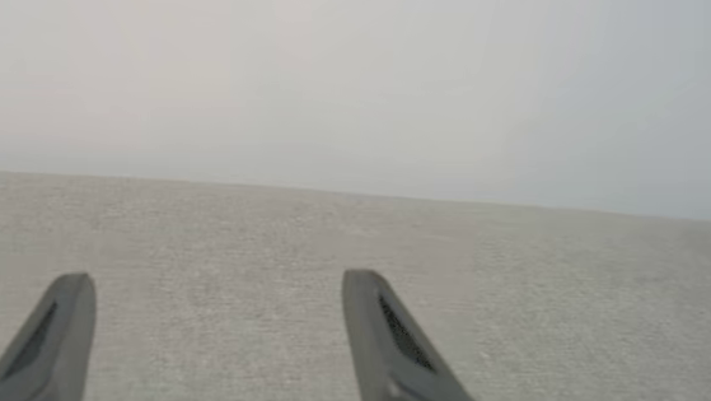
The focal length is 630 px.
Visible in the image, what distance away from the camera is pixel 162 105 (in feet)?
1.700

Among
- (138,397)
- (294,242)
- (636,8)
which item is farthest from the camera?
(636,8)

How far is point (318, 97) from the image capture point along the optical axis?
0.557 m

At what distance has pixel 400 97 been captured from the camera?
1.902ft

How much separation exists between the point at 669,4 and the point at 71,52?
1.727 feet

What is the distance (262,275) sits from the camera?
0.292 m

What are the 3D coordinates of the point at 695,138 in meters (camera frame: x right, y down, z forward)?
(0.338, -0.064, 0.701)

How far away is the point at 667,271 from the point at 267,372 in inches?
8.86

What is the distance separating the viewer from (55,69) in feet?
1.560

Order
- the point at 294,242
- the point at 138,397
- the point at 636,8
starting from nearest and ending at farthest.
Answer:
the point at 138,397 < the point at 294,242 < the point at 636,8

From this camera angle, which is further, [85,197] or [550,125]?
[550,125]

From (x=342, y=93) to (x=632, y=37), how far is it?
0.271 m

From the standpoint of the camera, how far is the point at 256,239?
31.4 cm

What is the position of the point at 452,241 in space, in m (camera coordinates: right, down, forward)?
(0.049, 0.021, 0.346)

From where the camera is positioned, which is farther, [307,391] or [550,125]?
[550,125]

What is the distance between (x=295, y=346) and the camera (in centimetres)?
25.7

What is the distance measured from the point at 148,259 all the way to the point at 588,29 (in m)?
0.470

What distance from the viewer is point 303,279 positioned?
295mm

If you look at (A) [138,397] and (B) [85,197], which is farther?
(B) [85,197]

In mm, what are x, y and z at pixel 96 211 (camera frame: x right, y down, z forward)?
(-138, 6, 316)

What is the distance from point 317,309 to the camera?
10.95 inches

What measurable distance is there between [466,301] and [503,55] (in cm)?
34.4

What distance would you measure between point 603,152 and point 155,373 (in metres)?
0.558
